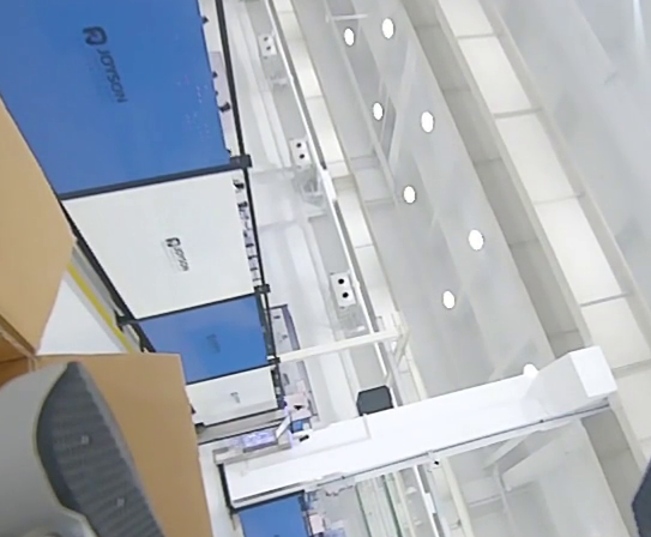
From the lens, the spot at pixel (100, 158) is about 311.3 centimetres away.
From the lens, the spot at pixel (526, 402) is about 508.1 centimetres away.
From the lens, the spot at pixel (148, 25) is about 259.1 centimetres away.
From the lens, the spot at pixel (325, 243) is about 738.7 centimetres away.
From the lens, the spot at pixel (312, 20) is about 848.0 centimetres away.
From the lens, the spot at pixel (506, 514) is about 621.2 centimetres away.
